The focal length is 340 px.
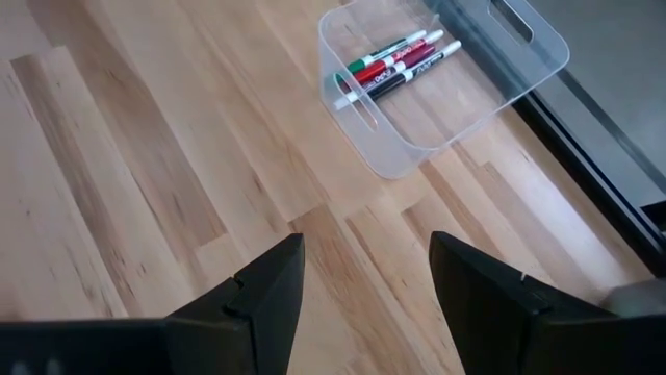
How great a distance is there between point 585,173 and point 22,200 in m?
0.503

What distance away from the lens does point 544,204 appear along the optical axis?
1.093 feet

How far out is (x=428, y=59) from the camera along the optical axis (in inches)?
13.95

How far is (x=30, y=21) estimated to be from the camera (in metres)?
0.309

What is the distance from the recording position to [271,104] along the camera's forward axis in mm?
321

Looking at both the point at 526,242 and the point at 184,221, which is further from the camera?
the point at 526,242

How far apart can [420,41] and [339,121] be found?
5.25 inches

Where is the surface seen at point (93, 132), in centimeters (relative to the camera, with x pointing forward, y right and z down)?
(28.4, -21.1, -4.7)

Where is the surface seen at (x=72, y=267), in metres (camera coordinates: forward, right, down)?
(0.247, -0.199, 0.059)

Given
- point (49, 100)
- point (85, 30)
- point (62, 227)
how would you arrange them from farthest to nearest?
point (85, 30), point (49, 100), point (62, 227)

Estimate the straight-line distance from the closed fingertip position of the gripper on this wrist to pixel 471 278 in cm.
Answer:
3.7

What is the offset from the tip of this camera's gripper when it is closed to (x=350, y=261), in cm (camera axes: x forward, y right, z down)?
(17.4, -0.3, 4.4)

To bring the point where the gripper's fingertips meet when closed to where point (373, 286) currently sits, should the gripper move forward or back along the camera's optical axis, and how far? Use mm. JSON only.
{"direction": "forward", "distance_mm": 170}

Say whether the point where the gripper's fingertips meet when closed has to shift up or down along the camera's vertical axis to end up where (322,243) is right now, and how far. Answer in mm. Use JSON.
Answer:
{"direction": "down", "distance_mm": 28}

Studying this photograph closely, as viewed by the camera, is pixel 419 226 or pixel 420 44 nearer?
pixel 419 226

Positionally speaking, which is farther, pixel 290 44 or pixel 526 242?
pixel 290 44

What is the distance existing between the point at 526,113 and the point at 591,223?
5.11 inches

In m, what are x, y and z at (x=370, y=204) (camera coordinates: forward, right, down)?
(0.303, 0.027, 0.015)

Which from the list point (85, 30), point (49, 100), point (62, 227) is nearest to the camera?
point (62, 227)

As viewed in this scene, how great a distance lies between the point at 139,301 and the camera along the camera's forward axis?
0.811 feet

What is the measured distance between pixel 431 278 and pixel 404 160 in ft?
0.361

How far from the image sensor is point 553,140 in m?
0.350

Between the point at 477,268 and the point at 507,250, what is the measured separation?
26.6 cm

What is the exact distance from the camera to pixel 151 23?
33.0 centimetres

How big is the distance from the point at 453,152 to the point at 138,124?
0.293 metres

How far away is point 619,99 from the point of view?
165.8cm

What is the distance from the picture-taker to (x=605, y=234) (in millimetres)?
333
